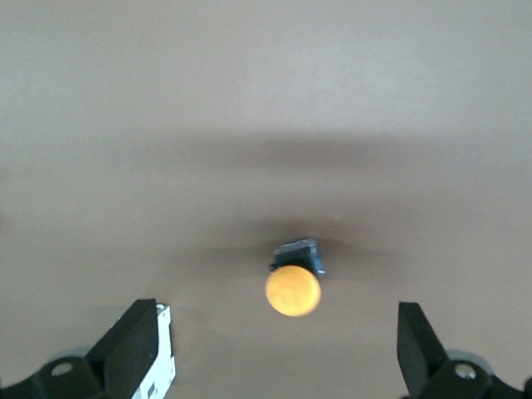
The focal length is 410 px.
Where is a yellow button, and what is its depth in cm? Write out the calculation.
Location: (292, 288)
Edges: (265, 290), (320, 290)
Apparent span = 320 − 265 = 55 px
Physical span ≈ 4.1 cm
Depth = focal length × physical span ÷ apparent span = 410 × 4.1 ÷ 55 = 30.6 cm
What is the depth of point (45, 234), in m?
0.382
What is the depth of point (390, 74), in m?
0.348
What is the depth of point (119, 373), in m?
0.119
